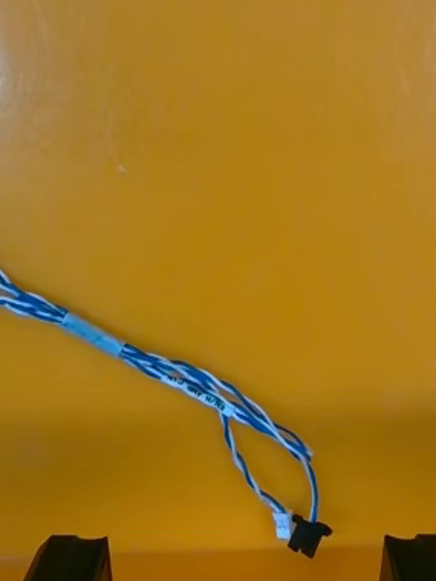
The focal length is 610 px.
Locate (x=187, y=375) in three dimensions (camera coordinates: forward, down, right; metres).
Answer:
(0.184, 0.025, -0.009)

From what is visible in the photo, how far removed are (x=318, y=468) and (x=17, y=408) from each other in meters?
0.10

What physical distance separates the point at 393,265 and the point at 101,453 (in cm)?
10.8

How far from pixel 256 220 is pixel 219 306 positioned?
28mm

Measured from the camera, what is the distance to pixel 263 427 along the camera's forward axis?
190mm

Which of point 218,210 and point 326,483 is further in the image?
point 326,483

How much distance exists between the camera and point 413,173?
0.17 m

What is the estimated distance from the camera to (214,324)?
182 mm

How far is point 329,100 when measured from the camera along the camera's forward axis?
0.16m

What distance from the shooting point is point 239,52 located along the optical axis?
0.16m

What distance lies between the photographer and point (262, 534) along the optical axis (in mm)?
200

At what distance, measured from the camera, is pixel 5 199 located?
177 mm

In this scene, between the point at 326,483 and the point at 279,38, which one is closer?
the point at 279,38

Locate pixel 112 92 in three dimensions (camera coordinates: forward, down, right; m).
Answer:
(0.168, -0.055, -0.029)

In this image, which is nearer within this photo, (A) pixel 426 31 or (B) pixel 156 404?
(A) pixel 426 31

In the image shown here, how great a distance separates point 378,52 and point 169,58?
5.8 centimetres

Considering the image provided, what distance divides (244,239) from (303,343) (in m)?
0.04

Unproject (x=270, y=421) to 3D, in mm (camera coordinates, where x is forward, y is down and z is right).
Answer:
(189, 40, 16)

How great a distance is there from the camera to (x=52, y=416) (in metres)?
0.19

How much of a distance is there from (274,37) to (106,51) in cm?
4.7

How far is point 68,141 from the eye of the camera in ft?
0.56
